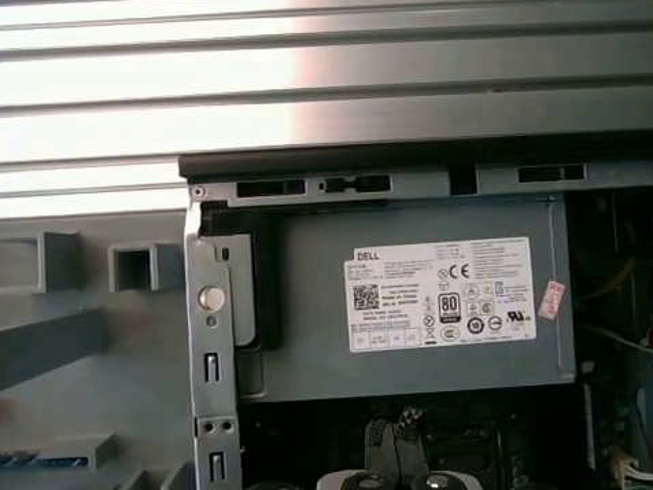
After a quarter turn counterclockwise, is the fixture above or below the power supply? below
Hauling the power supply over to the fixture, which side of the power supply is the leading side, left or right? left
